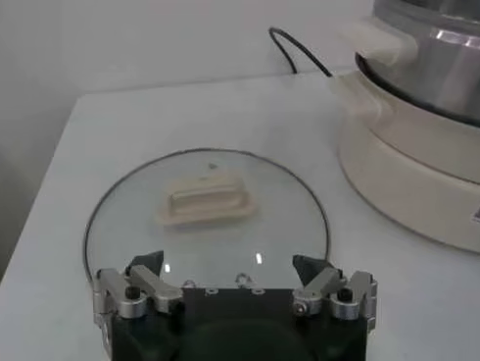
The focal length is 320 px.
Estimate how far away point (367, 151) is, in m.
0.363
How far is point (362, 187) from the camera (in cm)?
38.5
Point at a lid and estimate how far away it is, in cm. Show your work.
Location: (212, 206)
Opposite edges: (94, 213), (326, 222)
Apparent size = sqrt((326 - 94)**2 + (222 - 213)**2) = 232 px
Real size ~ 27.5 cm
Depth = focal length * real size / apparent size = 320 * 27.5 / 232 = 37.9 cm
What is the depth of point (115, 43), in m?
0.578
